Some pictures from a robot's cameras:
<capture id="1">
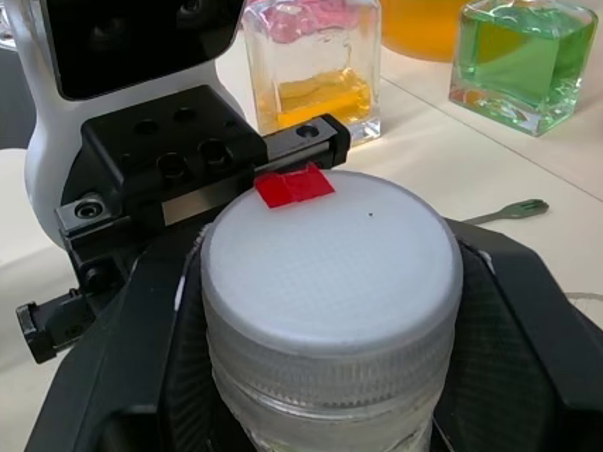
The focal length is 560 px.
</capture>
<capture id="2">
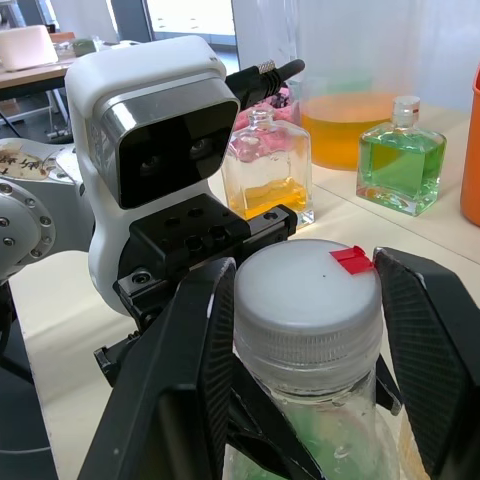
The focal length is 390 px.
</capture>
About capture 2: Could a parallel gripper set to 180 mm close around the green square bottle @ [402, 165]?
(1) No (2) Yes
2
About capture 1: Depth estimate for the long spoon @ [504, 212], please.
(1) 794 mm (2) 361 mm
2
